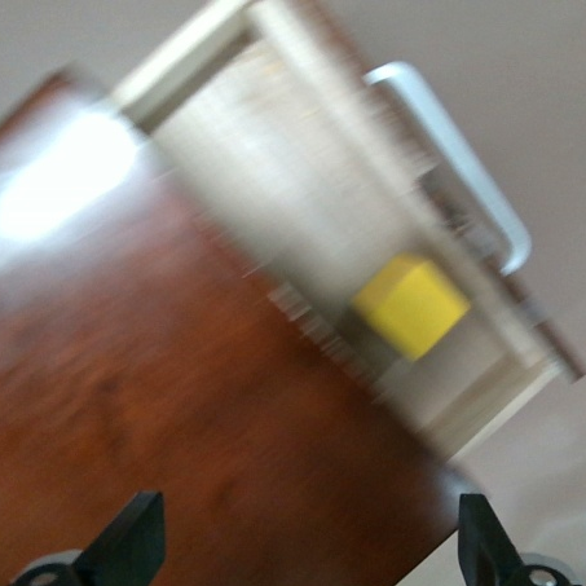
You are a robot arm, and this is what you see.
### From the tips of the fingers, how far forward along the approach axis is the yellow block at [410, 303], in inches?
6.8 in

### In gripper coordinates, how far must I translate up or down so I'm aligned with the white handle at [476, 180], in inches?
6.5 in up

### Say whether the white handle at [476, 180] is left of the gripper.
no

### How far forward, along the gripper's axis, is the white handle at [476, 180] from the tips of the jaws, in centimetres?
33.3 cm

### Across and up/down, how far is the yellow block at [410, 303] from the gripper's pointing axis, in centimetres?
5.4 cm right, then 5.6 cm up

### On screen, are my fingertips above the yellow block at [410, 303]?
no

